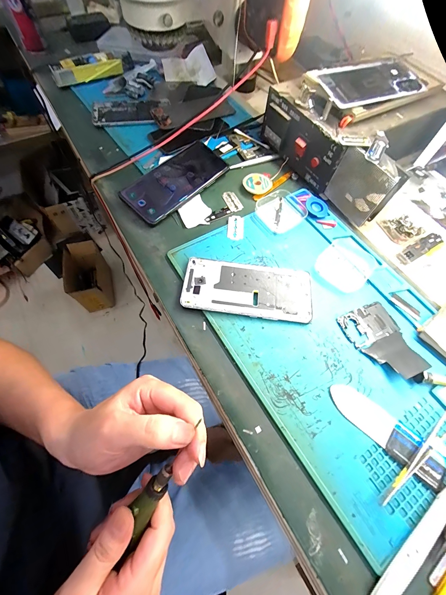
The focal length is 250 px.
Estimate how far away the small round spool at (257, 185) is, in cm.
39.8
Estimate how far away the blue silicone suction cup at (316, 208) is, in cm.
37.6
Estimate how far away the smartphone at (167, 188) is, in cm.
38.9
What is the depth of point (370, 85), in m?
0.34
